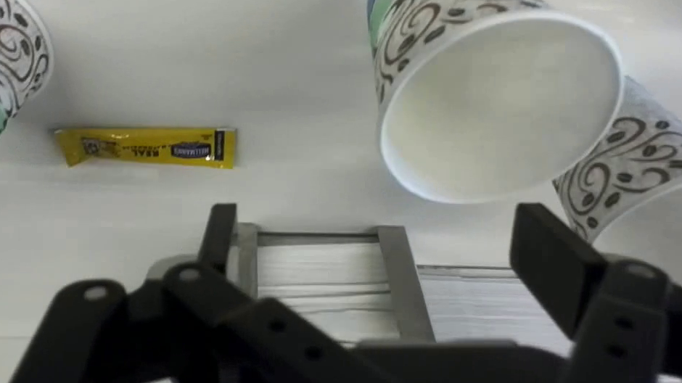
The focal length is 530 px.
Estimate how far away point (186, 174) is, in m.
0.365
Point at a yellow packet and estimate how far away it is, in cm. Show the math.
Location: (192, 146)
Edges: (60, 147), (234, 148)
Size in pixels = √((234 - 60)² + (148 - 147)²) = 174 px
Real size ≈ 11.0 cm
Depth = focal length · real size / size in pixels = 530 · 11.0 / 174 = 33.5 cm
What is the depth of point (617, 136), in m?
0.262
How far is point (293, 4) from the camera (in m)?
0.285
